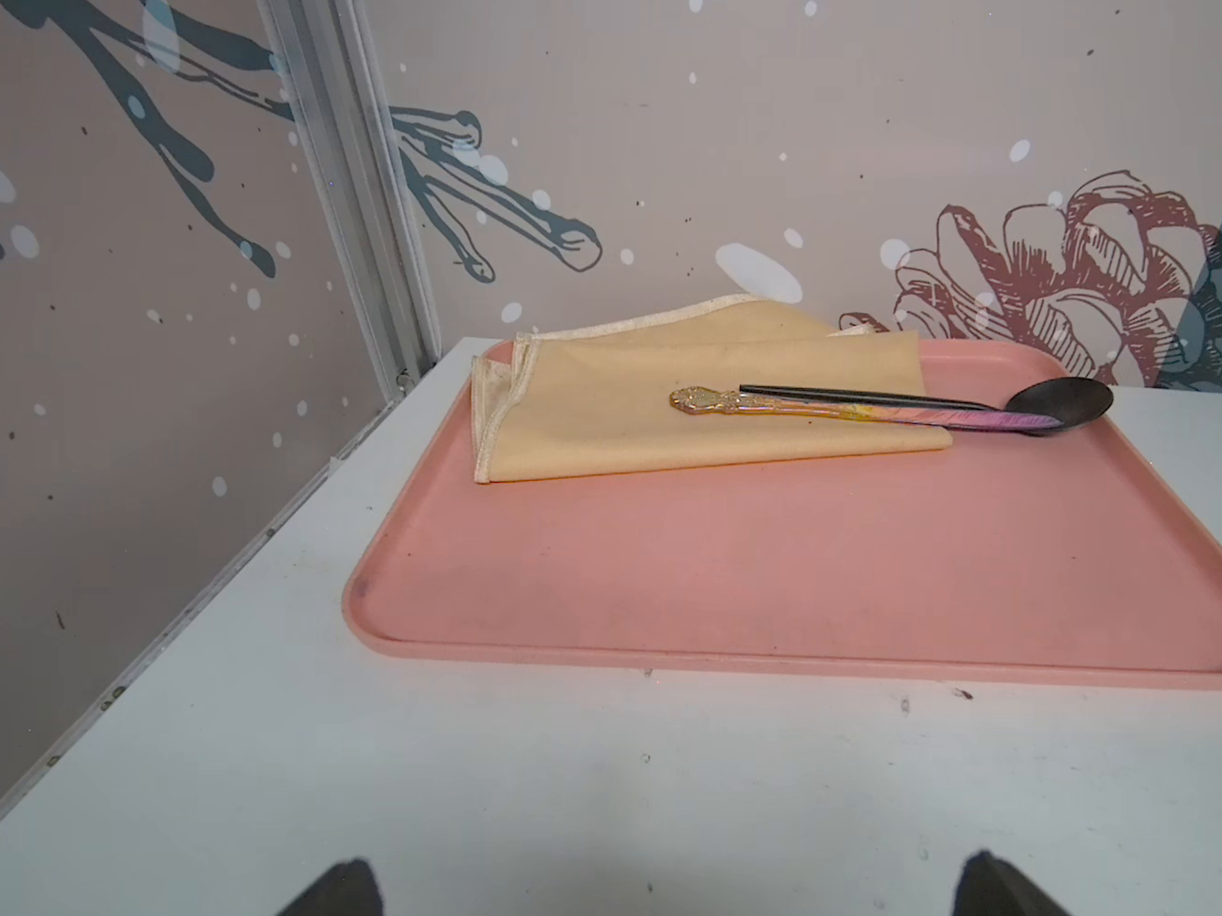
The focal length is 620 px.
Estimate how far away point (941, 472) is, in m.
0.333
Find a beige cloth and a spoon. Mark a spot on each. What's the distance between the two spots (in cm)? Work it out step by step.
Beige cloth: pixel (573, 409), depth ~ 36.4 cm
Spoon: pixel (1075, 402), depth ~ 35.3 cm
Difference in the image plane ~ 28.8 cm
Depth difference = 36.4 - 35.3 = 1.1 cm
Straight-line distance = sqrt(difference in the image plane**2 + depth difference**2) = sqrt(28.8**2 + 1.1**2) = 28.8 cm
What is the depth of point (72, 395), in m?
0.274
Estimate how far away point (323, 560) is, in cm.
29.1
